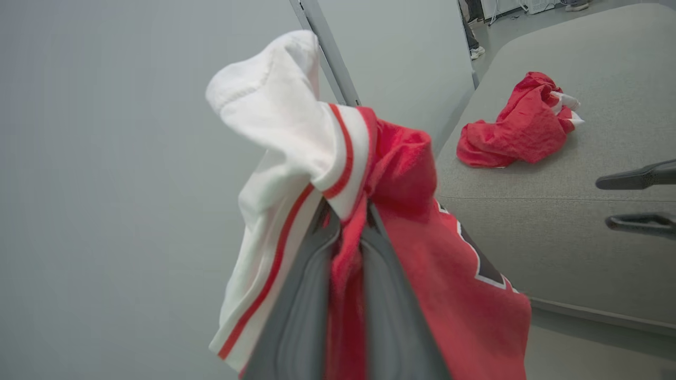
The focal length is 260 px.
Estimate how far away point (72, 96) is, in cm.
32.2
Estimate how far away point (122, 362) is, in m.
0.365
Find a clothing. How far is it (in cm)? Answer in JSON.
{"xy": [524, 136], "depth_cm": 39.9}
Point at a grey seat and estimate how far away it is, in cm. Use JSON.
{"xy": [531, 209], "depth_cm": 40.2}
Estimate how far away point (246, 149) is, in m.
0.506
